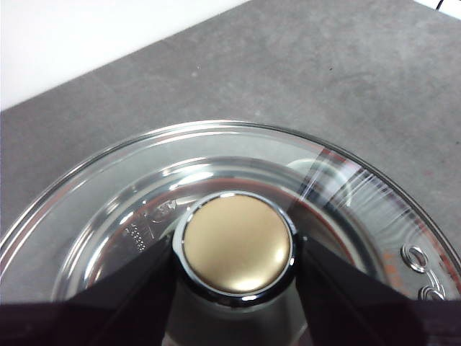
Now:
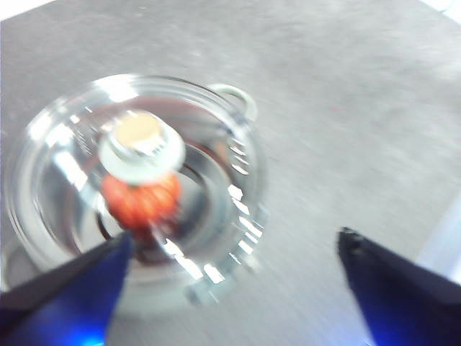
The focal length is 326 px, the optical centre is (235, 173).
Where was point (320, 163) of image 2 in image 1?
hidden
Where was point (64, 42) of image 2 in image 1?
[116, 106]
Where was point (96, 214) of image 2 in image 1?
hidden
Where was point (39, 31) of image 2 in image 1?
[91, 96]
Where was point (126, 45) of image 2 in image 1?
[181, 107]
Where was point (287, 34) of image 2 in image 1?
[357, 87]
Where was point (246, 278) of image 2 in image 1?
out of view
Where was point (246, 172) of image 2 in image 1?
hidden
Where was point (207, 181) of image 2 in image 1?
hidden
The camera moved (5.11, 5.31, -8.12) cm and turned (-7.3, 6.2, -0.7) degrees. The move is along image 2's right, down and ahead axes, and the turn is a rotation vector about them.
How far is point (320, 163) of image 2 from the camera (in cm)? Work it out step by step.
In image 1: hidden, so can't triangulate
Estimated depth ≈ 51.8 cm
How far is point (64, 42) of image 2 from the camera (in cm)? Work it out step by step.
In image 1: (116, 106)
Lens distortion: small
Corrected for the turn = (116, 106) rotated by (7.3, -6.2, 0.7) degrees = (70, 55)
Disparity in y = 55 - 42 = 13 px
Pixels from centre = 55 - 173 = -118 px
Depth = (focal length · move down - pixels from centre · move ahead) / disparity = (326 · 5.31 - (-118) · (-8.12)) / 13 = (1731.06 - 958.16) / 13 = 772.9 / 13 = 59.5 cm
